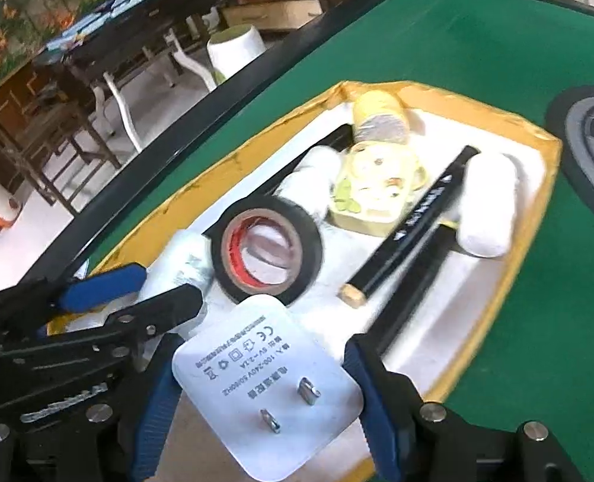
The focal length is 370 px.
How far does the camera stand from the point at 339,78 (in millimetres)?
344

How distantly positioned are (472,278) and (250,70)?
347 mm

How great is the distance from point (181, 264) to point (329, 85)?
242mm

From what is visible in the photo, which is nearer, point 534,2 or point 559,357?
point 559,357

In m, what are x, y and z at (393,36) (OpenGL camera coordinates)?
(0.123, 0.251, -0.387)

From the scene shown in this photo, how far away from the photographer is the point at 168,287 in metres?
0.19

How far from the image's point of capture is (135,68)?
67.09 inches

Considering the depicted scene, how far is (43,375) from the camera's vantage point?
97mm

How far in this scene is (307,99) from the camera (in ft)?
1.09

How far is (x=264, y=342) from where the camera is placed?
3.98 inches

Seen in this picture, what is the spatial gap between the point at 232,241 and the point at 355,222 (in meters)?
0.07

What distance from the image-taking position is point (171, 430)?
16.6 cm

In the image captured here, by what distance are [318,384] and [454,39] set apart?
0.42 metres

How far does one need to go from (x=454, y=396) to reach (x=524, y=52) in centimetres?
38.2

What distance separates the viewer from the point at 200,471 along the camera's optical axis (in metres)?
0.15

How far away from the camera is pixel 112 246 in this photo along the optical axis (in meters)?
0.27

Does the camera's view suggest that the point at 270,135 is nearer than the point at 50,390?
No

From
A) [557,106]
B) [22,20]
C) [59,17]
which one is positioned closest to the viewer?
[557,106]

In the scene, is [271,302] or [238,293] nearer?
[271,302]

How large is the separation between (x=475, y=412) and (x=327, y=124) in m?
0.22

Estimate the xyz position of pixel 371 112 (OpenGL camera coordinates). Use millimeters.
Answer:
(52, 88, -236)

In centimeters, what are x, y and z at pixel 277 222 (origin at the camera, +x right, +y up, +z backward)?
(-1.0, 1.0, -19.0)

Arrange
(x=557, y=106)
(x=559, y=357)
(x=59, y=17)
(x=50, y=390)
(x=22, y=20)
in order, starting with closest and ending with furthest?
(x=50, y=390)
(x=559, y=357)
(x=557, y=106)
(x=22, y=20)
(x=59, y=17)
